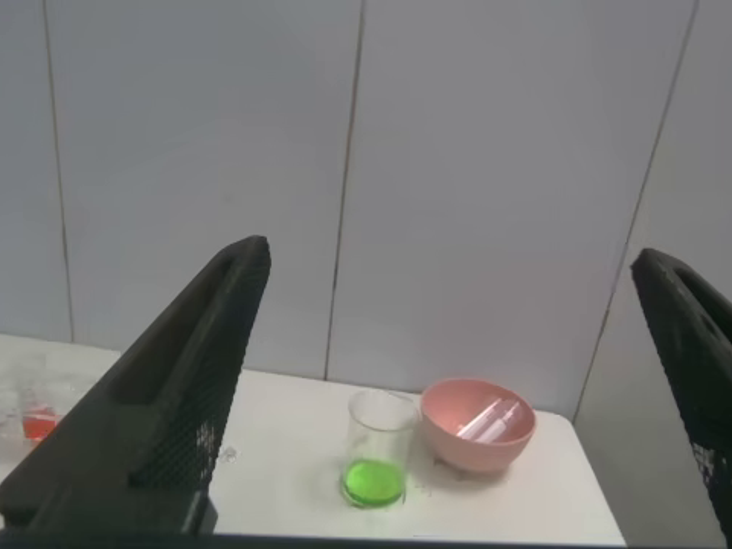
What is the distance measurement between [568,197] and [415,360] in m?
0.33

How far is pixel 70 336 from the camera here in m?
0.81

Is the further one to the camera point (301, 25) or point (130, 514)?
point (301, 25)

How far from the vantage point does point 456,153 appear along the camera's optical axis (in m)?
0.65

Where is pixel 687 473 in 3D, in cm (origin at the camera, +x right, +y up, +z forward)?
(52.5, -32.6, 75.6)

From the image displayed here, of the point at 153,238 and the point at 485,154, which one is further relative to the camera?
the point at 153,238

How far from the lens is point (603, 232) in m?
0.66

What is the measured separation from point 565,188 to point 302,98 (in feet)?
1.20

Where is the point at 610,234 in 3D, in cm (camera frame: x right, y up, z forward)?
(34.1, 5.6, 66.2)

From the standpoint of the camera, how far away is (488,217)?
0.67 m

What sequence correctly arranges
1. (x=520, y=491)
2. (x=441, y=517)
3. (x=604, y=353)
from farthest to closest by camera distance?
(x=604, y=353) > (x=520, y=491) > (x=441, y=517)

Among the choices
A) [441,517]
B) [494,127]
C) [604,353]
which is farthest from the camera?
[604,353]

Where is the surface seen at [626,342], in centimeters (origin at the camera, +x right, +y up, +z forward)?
(38.6, -10.1, 70.1)

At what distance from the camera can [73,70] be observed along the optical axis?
2.208 feet

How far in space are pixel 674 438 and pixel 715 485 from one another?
0.81 m

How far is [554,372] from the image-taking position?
2.419 ft

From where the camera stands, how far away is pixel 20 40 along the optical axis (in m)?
0.67

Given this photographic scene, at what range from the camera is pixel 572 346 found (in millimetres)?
720

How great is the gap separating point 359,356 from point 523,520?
1.079ft

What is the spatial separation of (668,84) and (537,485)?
530 millimetres

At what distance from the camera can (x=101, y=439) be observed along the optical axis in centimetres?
7.3

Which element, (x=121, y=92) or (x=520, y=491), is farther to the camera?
(x=121, y=92)

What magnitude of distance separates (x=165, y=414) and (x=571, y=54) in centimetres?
66.0
